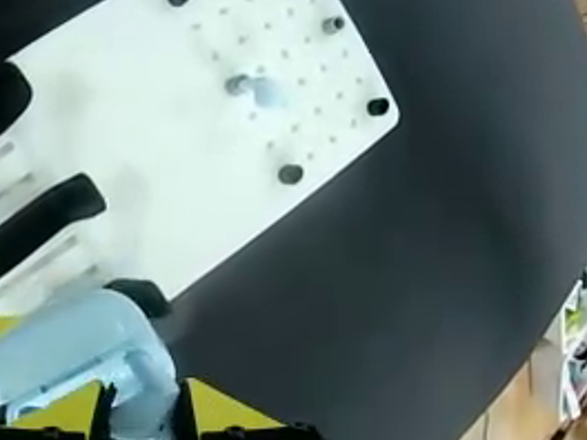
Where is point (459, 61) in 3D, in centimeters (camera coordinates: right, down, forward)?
(14.4, -12.7, 35.9)

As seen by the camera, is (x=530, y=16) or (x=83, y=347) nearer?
(x=83, y=347)

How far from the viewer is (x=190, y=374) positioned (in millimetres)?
272

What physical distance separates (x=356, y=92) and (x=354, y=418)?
0.24 meters

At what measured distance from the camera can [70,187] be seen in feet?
0.63

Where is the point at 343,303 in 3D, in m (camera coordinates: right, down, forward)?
(0.036, 0.057, 0.322)

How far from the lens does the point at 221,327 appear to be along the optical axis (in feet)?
0.91

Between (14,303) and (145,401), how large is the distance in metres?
0.14

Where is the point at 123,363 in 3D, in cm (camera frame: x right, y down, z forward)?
(-4.2, 3.7, 11.1)

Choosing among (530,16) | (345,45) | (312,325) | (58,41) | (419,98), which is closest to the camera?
(58,41)

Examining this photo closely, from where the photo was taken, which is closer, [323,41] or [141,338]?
[141,338]

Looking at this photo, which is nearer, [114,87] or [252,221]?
[114,87]

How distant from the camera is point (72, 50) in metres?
0.21

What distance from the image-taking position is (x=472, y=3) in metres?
0.37

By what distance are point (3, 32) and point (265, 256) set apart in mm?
199

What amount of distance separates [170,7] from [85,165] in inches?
3.92

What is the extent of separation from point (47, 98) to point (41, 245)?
0.251 ft

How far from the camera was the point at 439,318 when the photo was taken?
0.38 m

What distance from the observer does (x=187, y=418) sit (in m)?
0.10

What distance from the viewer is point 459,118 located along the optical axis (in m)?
0.36

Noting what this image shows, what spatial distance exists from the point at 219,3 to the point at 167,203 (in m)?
0.12

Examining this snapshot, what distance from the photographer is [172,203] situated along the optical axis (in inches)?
9.73

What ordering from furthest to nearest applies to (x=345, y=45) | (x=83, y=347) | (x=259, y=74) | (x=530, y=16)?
(x=530, y=16), (x=345, y=45), (x=259, y=74), (x=83, y=347)
